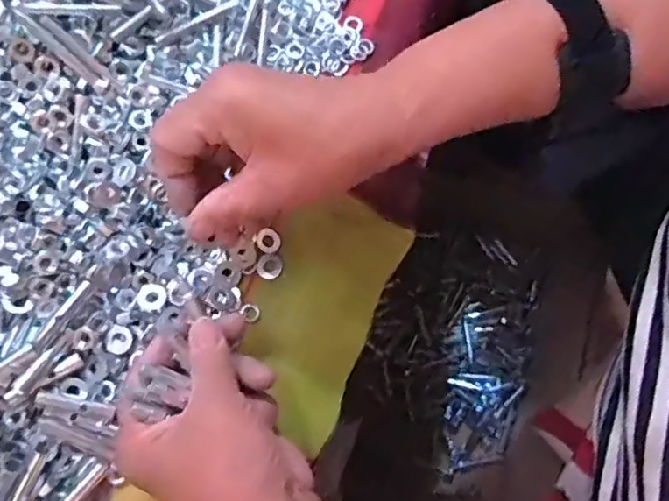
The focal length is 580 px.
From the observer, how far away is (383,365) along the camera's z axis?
781 mm

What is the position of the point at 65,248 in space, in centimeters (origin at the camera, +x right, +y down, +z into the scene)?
(-15.9, -0.1, 34.3)

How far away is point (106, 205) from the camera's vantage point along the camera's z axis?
35.2 centimetres

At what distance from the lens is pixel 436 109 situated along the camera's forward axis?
276 millimetres

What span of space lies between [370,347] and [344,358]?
410 millimetres

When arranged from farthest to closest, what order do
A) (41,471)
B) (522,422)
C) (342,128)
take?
(522,422), (41,471), (342,128)

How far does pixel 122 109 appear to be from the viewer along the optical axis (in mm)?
356

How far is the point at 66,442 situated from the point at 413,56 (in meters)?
0.292

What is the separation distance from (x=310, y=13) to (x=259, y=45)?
0.041 meters

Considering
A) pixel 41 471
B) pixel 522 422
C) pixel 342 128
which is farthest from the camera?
pixel 522 422

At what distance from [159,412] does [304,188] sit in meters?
0.133

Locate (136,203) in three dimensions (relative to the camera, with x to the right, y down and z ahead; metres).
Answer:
(-0.122, -0.029, 0.357)

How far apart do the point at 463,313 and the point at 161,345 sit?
0.549 metres

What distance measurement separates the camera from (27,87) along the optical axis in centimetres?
34.3

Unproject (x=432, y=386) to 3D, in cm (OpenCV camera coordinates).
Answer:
(12.9, 18.0, 76.6)

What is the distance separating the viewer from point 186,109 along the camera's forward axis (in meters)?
0.269

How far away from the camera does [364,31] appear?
0.389m

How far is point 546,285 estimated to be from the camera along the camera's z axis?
804 millimetres

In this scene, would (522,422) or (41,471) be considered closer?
(41,471)

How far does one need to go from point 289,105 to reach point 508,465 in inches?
26.26

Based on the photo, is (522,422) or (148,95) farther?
(522,422)

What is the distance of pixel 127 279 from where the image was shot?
361 millimetres
